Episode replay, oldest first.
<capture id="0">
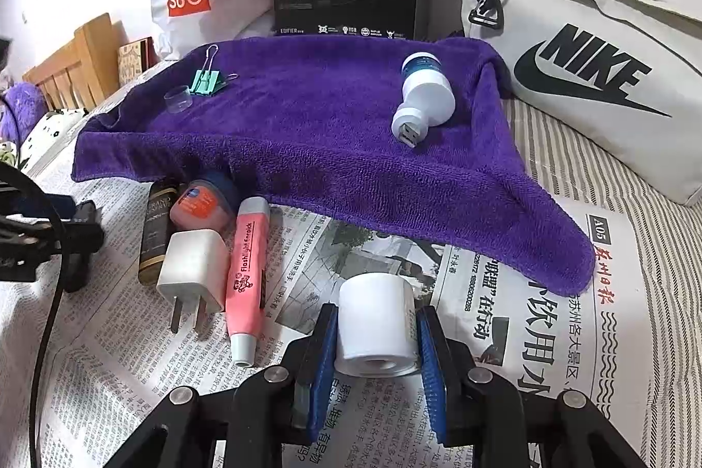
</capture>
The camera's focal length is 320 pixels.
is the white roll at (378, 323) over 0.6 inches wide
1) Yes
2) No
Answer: 1
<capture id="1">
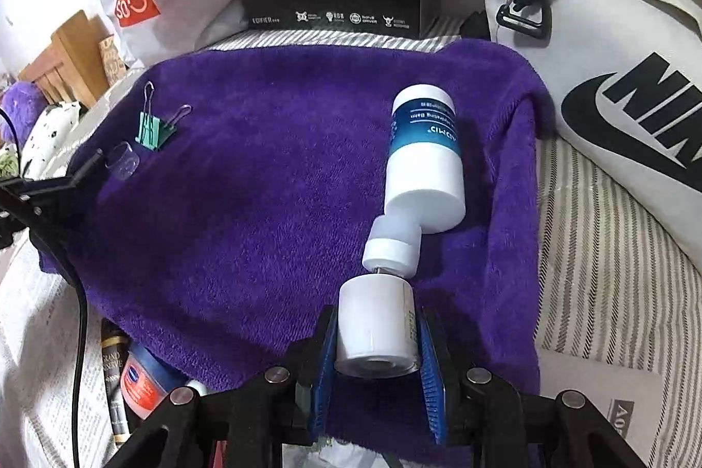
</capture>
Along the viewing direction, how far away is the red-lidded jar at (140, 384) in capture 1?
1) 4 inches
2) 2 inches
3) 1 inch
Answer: 1
